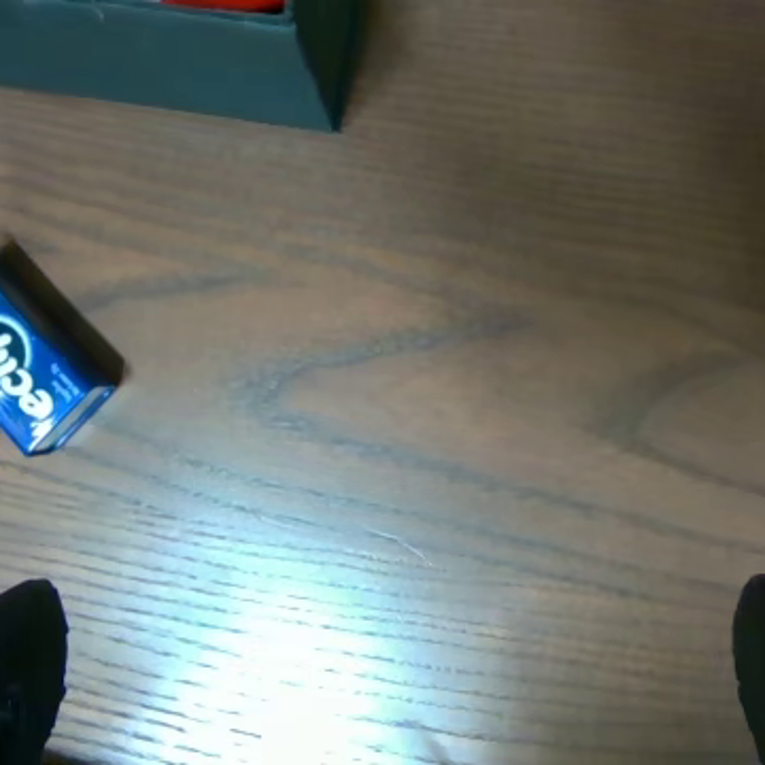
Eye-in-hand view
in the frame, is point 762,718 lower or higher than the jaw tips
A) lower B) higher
A) lower
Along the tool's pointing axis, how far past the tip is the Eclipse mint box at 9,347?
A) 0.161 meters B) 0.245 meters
A) 0.161 meters
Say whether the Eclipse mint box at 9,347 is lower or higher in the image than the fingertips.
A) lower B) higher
B) higher
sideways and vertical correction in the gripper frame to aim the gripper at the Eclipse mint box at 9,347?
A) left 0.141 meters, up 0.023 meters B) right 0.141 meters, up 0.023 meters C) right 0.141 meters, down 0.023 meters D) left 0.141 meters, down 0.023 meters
D) left 0.141 meters, down 0.023 meters
